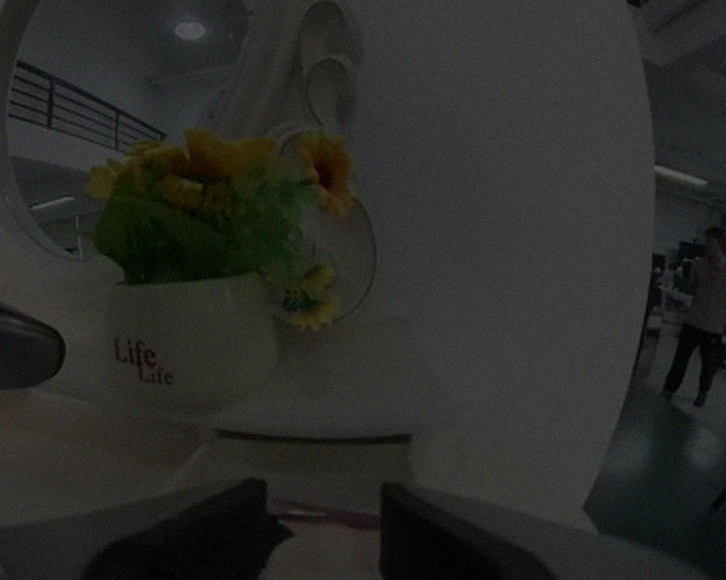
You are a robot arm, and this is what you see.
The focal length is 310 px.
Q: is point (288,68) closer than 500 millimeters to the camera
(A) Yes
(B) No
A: (A)
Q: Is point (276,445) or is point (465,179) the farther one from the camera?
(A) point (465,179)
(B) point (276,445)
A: (A)
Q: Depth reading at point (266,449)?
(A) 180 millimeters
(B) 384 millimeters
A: (A)
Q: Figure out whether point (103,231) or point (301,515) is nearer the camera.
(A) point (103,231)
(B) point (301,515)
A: (A)
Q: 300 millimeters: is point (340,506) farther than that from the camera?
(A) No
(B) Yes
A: (A)
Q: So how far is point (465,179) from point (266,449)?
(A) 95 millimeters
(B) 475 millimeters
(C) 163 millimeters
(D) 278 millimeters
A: (D)
